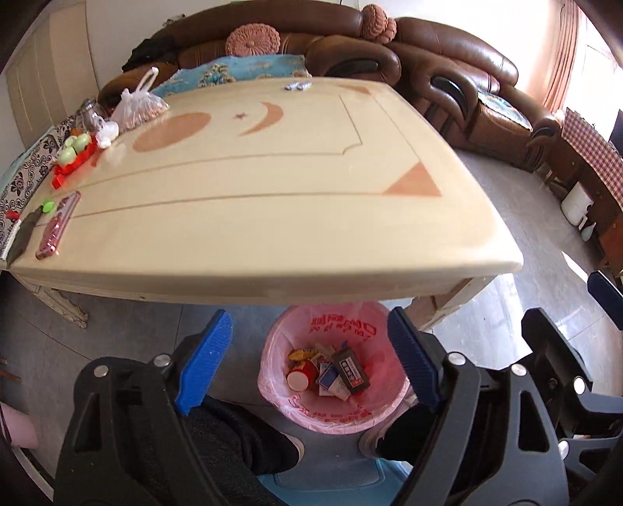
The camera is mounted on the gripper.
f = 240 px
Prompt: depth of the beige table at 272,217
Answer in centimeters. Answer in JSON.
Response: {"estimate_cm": 28.0}

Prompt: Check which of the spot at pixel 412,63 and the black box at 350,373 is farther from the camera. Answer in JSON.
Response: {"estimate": "spot at pixel 412,63"}

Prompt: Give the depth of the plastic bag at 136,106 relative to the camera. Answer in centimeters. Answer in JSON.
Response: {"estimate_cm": 46.7}

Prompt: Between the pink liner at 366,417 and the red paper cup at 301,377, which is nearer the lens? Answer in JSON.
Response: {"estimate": "pink liner"}

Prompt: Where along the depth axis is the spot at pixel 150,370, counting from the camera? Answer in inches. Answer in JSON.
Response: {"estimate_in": 2.4}

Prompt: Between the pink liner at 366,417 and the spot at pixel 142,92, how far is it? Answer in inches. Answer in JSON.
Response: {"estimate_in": 37.9}

